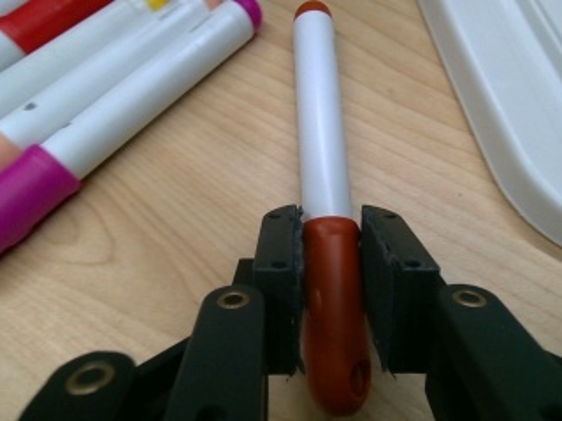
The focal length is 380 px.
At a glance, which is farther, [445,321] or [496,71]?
[496,71]

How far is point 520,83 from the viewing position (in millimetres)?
123

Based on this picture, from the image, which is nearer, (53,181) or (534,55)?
(53,181)

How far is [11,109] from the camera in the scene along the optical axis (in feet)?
0.404

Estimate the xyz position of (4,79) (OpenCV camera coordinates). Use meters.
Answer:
(-0.089, -0.042, 0.126)

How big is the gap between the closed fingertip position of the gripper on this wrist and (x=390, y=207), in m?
0.024

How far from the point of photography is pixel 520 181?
0.367 feet

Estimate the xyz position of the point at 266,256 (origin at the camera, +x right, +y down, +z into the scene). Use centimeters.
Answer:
(-0.3, 0.9, 7.4)

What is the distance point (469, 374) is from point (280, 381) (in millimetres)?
43

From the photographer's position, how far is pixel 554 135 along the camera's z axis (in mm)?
114

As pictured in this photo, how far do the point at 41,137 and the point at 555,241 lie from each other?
15.9 centimetres

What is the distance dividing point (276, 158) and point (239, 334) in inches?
3.06

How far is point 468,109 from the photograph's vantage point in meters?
0.131

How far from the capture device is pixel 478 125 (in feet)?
0.414

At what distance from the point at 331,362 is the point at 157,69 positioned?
105mm

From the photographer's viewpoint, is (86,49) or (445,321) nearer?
(445,321)

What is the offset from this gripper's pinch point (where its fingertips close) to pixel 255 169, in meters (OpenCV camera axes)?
(-0.022, -0.020, 0.014)

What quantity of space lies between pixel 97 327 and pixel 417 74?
136mm

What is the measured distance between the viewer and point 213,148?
0.130 metres

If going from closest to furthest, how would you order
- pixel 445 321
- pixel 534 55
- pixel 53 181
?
pixel 445 321
pixel 53 181
pixel 534 55

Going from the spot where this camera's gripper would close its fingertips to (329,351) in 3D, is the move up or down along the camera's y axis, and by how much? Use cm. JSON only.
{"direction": "down", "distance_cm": 2.3}

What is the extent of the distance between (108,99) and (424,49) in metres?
0.116

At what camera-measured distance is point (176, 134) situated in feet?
0.435

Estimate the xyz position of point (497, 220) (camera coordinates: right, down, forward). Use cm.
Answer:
(6.8, 0.3, 11.7)

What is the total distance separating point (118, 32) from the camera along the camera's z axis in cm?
13.5

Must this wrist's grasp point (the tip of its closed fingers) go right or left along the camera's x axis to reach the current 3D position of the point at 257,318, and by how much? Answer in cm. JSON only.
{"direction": "left", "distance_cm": 1.8}

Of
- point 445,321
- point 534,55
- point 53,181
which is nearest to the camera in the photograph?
point 445,321
